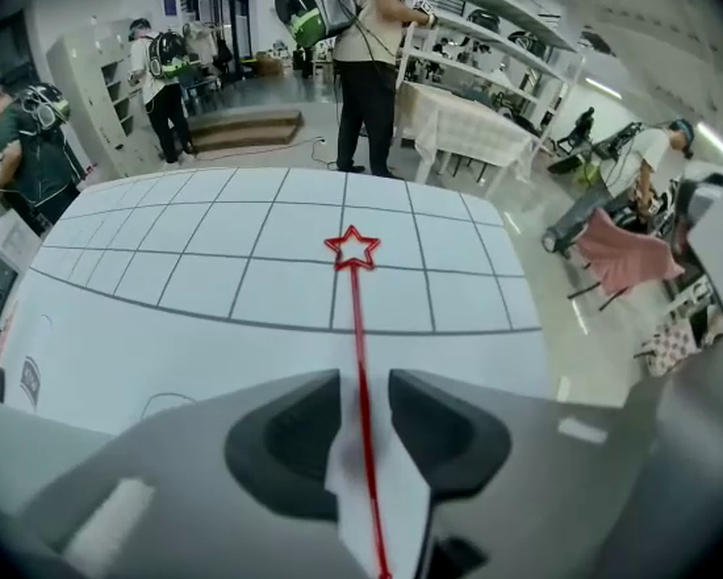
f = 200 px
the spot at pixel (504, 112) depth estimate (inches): 73.2
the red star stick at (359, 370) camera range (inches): 4.6
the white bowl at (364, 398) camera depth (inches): not in this picture
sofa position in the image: sofa not found
